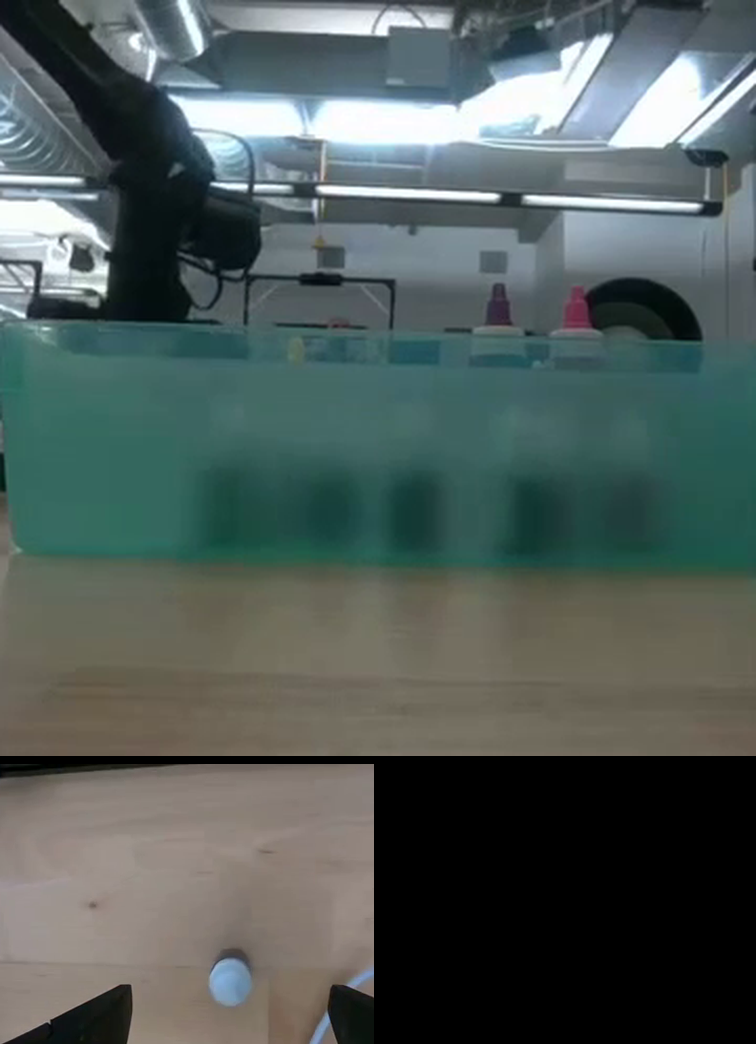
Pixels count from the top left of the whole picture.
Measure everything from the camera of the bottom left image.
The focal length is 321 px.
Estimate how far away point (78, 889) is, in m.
0.170
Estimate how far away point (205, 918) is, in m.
0.164
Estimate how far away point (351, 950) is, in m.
0.157
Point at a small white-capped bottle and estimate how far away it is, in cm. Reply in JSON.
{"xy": [228, 980], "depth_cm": 13.2}
